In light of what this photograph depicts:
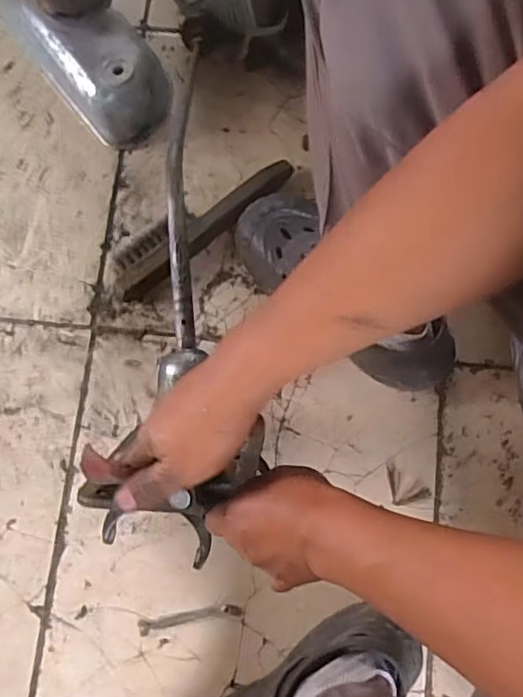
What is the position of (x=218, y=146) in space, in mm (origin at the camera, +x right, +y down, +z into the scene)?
(-50, -244, 729)

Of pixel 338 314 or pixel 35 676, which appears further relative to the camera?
pixel 35 676

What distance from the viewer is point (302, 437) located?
649 mm

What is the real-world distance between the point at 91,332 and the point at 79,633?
32.3 centimetres

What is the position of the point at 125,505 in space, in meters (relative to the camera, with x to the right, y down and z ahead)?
(-0.091, 0.107, 0.399)

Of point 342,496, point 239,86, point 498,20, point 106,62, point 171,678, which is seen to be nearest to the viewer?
point 498,20

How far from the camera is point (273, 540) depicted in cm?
36.6

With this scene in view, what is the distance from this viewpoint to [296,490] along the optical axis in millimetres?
366

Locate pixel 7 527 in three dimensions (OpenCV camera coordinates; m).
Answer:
(-0.271, 0.194, 0.641)

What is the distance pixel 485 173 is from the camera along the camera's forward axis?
10.18 inches

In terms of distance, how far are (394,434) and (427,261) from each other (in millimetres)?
390

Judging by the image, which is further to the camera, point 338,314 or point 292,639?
point 292,639

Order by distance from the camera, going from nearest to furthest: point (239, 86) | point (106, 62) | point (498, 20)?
1. point (498, 20)
2. point (106, 62)
3. point (239, 86)

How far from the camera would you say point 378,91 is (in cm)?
32.0

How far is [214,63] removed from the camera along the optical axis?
77.1cm

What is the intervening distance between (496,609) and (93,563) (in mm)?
490

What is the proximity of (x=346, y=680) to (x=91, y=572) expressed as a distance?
0.29 meters

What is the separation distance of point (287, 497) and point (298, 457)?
0.28 m

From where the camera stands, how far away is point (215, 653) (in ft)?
1.95

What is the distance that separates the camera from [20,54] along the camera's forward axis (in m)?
0.78

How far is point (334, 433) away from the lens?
0.65 metres

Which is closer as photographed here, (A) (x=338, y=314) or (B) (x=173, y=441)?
(A) (x=338, y=314)

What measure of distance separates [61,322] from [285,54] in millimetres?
409
